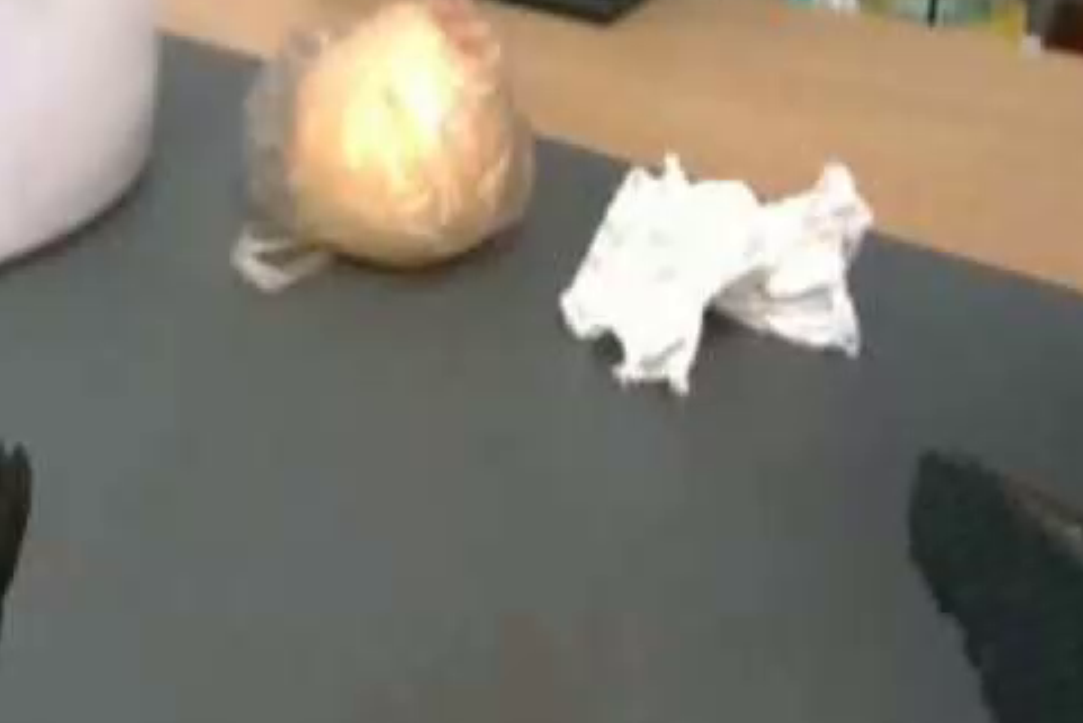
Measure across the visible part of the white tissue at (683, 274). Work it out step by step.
Real span ≈ 8.2 cm
Edge pixels: (579, 269), (844, 283)
Span in the image = √((844 - 579)² + (283 - 269)²) = 265 px
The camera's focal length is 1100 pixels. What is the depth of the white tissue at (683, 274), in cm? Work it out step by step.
Depth = focal length × real span / span in the image = 1100 × 8.2 / 265 = 34.0 cm
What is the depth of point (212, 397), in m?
0.314
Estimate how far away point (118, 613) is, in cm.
25.3
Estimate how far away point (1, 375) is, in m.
0.321
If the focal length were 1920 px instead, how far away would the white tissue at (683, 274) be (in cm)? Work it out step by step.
Depth = focal length × real span / span in the image = 1920 × 8.2 / 265 = 59.4 cm
